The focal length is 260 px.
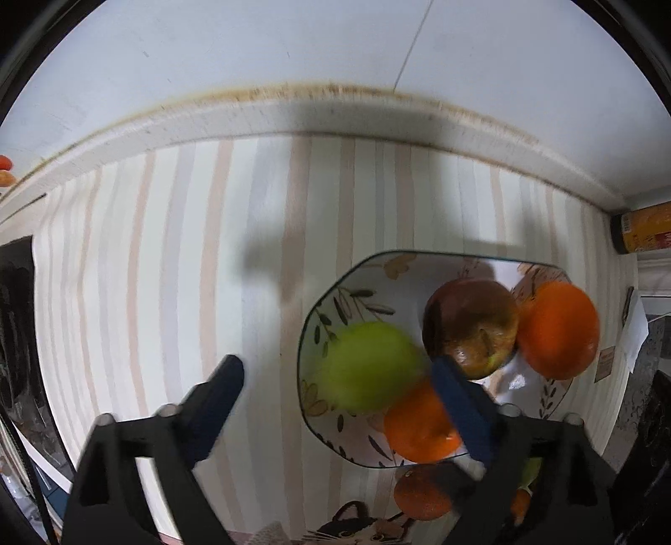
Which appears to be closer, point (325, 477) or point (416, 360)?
point (416, 360)

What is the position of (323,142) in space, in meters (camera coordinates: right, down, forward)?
(-0.011, -0.111, 0.178)

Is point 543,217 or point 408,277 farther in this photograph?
point 543,217

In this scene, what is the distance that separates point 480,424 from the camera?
0.07 metres

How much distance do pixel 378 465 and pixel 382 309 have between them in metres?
0.12

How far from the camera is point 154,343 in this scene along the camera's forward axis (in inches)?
6.51

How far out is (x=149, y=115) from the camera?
126mm

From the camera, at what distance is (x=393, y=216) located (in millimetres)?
182

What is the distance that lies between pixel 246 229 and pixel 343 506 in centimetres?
25.8

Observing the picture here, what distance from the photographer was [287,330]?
0.17 meters

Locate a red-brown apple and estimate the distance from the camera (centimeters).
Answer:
[469,327], 12.2 centimeters

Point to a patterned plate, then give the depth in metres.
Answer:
(335,302), 0.155 metres

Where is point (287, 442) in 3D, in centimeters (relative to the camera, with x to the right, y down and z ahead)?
(-4.0, 12.5, 17.3)

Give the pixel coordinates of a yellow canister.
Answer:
(641,231)

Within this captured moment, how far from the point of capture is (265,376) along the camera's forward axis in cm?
17.3

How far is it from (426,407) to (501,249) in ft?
0.49

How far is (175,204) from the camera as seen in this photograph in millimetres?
168

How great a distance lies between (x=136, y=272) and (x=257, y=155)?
0.14 meters

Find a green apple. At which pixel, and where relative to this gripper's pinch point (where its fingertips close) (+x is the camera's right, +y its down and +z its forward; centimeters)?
[369, 365], offset (1.6, 0.6, -0.4)

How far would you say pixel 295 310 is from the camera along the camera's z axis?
0.18 metres

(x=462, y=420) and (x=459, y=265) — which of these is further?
(x=459, y=265)
